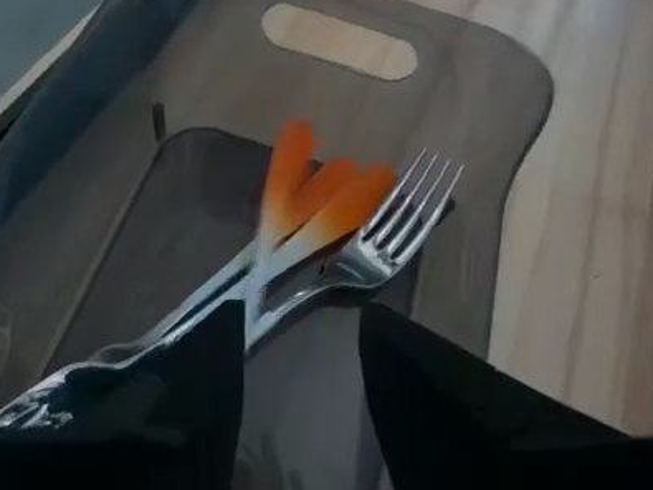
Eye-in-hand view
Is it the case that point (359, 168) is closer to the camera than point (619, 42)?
Yep
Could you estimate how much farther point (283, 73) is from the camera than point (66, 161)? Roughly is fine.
Around 5 centimeters
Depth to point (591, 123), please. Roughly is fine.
Around 29 centimeters
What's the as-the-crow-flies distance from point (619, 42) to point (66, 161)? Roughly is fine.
Around 31 centimeters
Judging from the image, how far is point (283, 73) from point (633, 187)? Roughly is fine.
Around 18 centimeters
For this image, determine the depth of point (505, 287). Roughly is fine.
Around 23 centimeters
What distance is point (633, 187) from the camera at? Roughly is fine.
Around 27 centimeters
